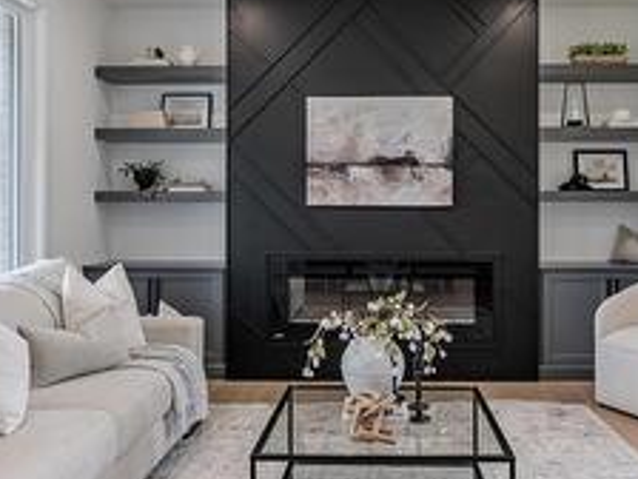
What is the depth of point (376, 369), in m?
2.926
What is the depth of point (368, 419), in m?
2.600
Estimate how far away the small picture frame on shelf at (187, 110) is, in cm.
539.1
